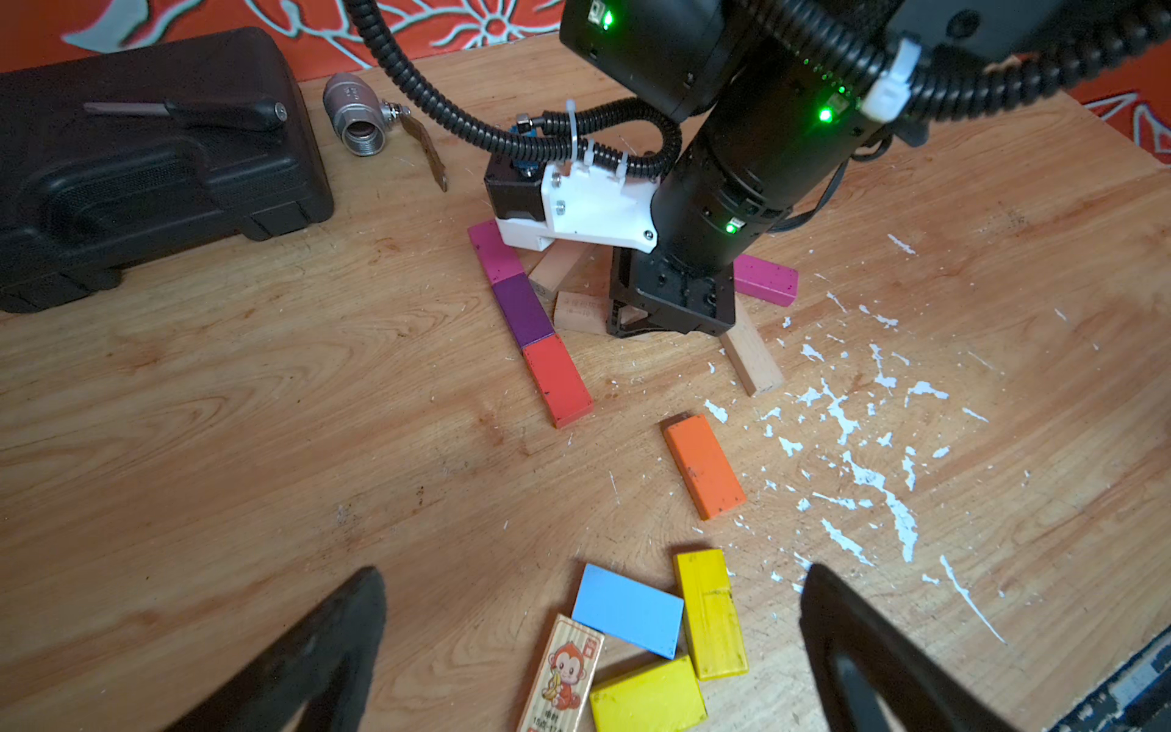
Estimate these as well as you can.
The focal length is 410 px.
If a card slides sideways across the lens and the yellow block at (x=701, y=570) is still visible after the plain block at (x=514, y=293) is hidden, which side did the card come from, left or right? left
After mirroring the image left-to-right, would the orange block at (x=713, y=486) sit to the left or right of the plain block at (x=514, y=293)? left
